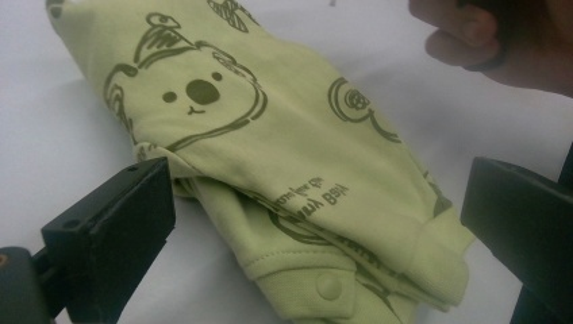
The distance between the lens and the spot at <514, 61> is 0.184 m.
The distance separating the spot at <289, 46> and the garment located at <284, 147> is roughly 0.084 m.
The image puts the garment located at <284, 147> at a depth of 0.138 m.
